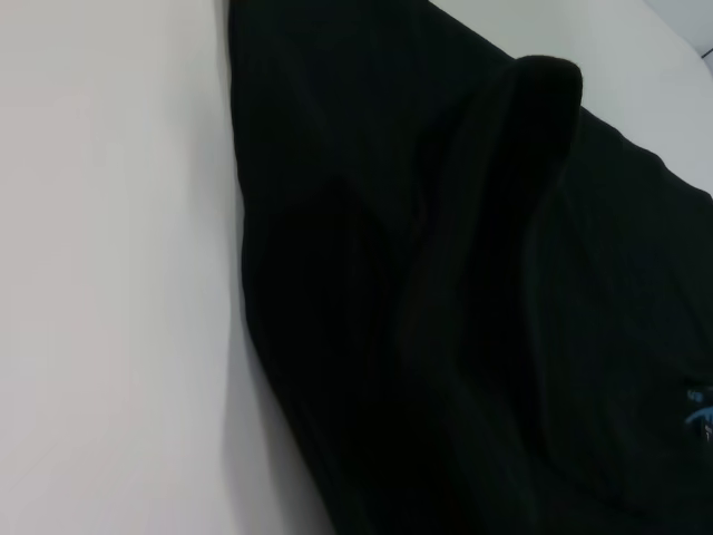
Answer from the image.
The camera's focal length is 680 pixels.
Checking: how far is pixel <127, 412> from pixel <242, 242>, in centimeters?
I'd say 7.7 cm.
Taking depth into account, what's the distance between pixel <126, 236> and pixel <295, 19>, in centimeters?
It's about 16.9 cm.
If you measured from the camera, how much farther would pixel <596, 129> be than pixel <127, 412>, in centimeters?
By about 35.1 cm.
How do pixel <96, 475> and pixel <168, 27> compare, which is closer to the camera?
Pixel <96, 475> is closest.
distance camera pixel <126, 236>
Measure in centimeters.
Maybe 20.3 cm.
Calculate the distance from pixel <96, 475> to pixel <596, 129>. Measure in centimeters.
Approximately 46.9 cm.
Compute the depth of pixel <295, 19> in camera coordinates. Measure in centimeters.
About 32.5 cm from the camera.
